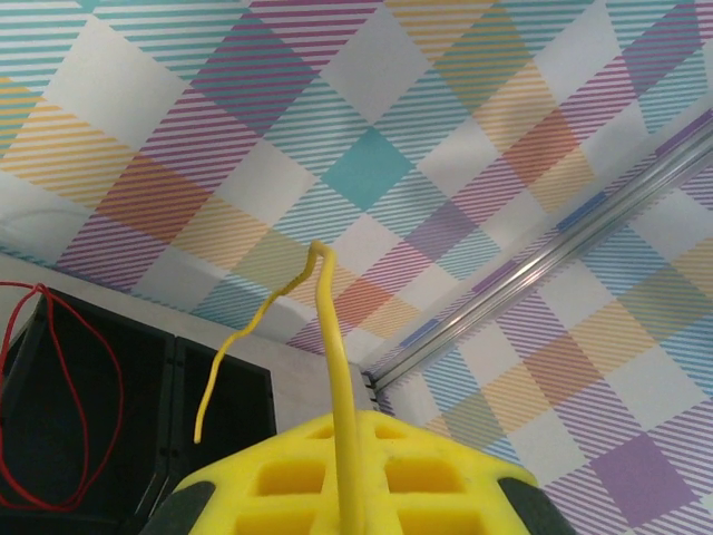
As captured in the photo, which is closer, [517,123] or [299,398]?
[517,123]

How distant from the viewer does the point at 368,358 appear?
0.841 metres

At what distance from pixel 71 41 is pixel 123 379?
304 mm

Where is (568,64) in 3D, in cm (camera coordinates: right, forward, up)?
(25.6, 50.8, 24.0)

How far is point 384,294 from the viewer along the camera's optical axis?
716 mm

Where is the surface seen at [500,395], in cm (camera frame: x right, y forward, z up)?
(25.5, 73.7, -21.3)

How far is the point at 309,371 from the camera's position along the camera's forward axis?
707 millimetres

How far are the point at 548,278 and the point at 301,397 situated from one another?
46.3 cm

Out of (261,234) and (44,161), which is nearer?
(44,161)

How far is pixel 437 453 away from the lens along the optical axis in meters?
0.072

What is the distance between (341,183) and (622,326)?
0.479 meters

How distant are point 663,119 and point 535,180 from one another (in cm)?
19.8

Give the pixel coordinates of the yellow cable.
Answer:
[325, 336]

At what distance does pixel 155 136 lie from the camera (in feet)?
1.405

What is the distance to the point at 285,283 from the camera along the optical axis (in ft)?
2.056

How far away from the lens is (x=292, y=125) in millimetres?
463

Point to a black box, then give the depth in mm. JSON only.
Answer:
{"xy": [224, 414], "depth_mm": 501}

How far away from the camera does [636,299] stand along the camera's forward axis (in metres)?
0.656

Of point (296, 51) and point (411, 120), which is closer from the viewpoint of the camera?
point (296, 51)
